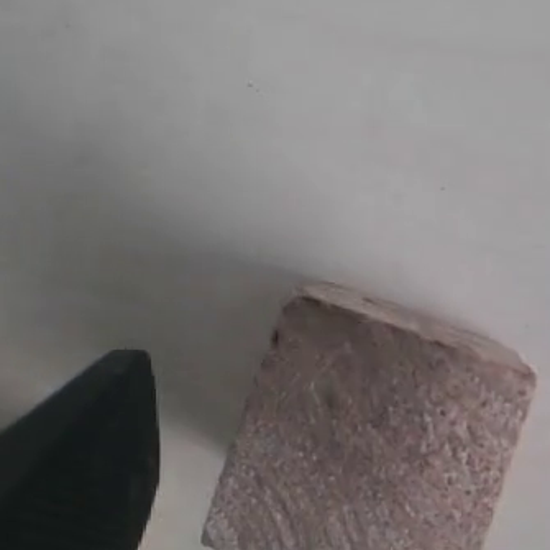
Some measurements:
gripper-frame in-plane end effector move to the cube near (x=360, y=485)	Left 0 cm, then down 3 cm.
